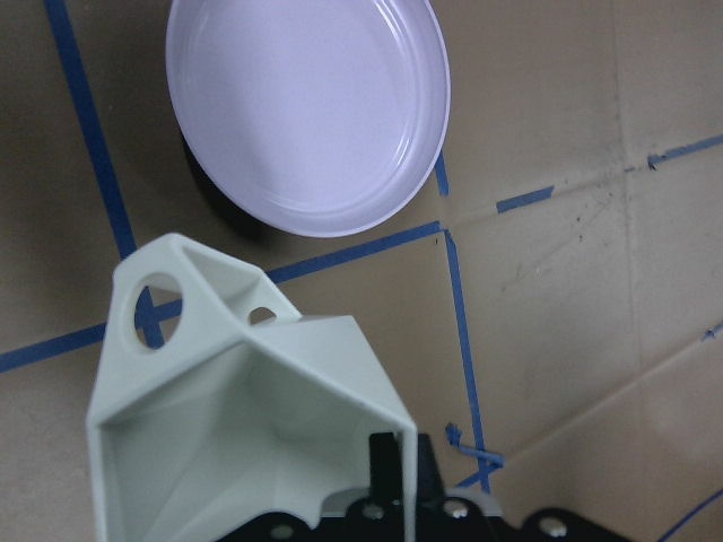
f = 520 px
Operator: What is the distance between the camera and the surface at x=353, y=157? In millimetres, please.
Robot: ~375mm.
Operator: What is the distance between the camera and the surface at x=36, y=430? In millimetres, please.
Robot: ~297mm.
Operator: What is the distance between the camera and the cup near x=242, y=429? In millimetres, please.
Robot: ~219mm.
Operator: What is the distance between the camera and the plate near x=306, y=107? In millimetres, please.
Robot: ~353mm.
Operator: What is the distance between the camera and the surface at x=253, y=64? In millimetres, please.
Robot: ~330mm.
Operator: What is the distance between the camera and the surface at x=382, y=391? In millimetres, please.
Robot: ~187mm.
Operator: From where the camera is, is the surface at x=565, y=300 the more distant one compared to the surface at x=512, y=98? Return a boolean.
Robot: True
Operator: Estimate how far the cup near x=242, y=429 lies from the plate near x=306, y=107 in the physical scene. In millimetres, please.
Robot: ~222mm.
